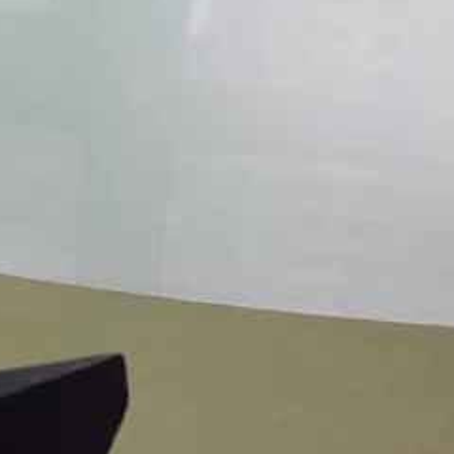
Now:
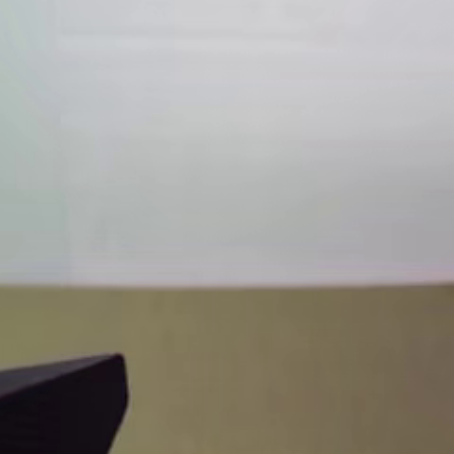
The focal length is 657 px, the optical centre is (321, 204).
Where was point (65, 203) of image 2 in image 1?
[180, 206]
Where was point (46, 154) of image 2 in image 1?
[170, 149]
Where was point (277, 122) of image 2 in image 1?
[396, 142]
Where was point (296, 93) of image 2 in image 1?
[414, 114]
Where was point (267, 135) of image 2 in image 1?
[386, 155]
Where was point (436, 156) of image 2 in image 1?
out of view
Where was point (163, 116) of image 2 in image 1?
[290, 123]
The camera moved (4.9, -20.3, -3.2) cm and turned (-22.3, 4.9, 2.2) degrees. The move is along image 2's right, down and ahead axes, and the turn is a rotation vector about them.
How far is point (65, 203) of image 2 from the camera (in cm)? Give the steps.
Same point in image 1: (180, 206)
Lens distortion: too large to triangulate
Estimated depth ≈ 54.0 cm
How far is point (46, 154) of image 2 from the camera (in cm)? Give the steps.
Same point in image 1: (170, 149)
Lens distortion: too large to triangulate
Estimated depth ≈ 51.2 cm
